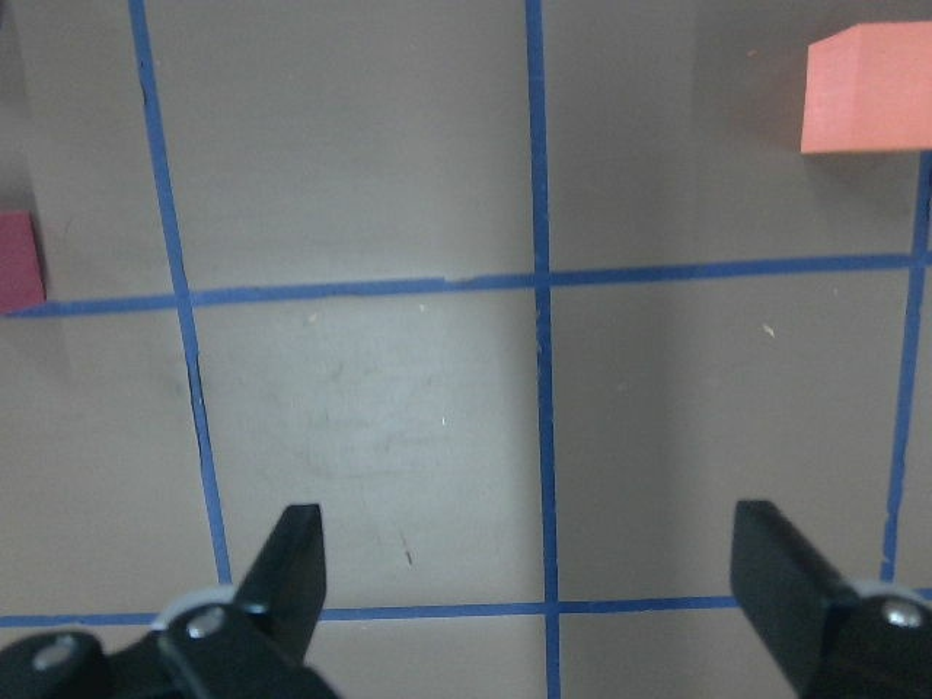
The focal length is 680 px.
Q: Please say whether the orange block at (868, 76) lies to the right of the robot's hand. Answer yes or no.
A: yes
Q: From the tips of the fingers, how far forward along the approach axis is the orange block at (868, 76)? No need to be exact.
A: 0.23 m
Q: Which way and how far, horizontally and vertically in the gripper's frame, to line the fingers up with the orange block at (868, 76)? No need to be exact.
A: right: 0.19 m and up: 0.14 m
